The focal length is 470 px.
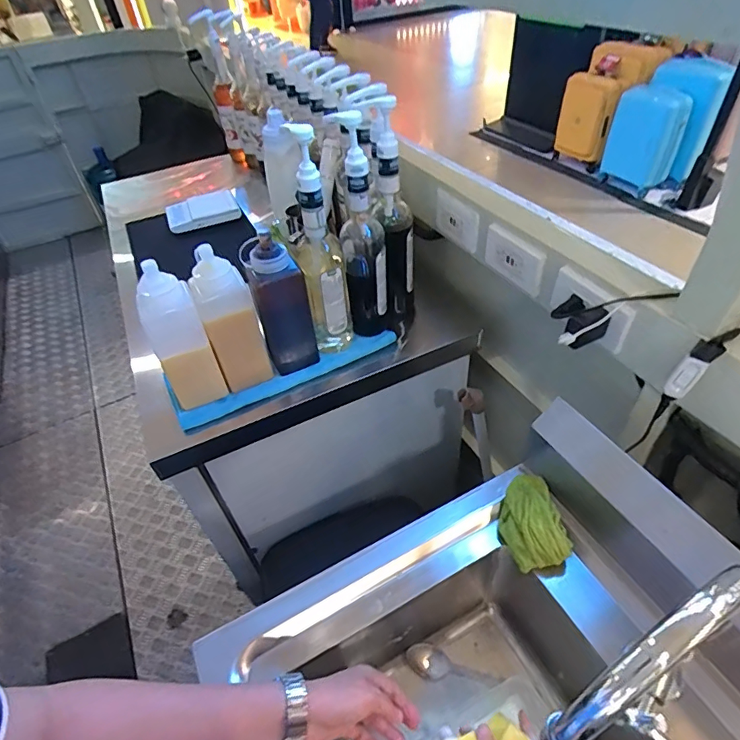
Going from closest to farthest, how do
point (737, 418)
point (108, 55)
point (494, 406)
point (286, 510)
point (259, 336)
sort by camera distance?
point (737, 418), point (259, 336), point (286, 510), point (494, 406), point (108, 55)

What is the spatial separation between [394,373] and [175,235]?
2.681ft

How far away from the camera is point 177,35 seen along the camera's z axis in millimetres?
2148

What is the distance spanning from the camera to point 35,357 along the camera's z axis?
2.185 metres

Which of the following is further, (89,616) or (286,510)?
(89,616)

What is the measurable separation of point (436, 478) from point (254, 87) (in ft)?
3.911

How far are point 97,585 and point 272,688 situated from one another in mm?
1284

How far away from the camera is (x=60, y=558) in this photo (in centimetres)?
147.3

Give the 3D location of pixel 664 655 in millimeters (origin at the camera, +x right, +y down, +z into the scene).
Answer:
(151, 147, 244)

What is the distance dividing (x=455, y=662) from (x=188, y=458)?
0.502m

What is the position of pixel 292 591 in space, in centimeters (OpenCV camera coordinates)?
(-9.1, 26.3, 56.2)

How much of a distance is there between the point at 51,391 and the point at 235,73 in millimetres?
1506

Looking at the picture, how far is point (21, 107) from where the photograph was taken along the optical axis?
6.500ft

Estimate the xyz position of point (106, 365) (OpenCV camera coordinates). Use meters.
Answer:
(-1.181, -0.020, 2.127)

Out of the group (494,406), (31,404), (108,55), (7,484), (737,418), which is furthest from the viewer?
(108,55)

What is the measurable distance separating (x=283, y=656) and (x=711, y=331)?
58.2cm

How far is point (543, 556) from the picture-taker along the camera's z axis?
54.8cm

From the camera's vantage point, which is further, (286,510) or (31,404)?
(31,404)

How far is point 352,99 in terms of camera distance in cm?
74.0

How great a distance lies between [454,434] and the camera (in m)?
1.090

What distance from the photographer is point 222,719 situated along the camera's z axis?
0.391 meters

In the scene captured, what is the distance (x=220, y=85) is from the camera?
53.65 inches

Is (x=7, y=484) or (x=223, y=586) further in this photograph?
(x=7, y=484)
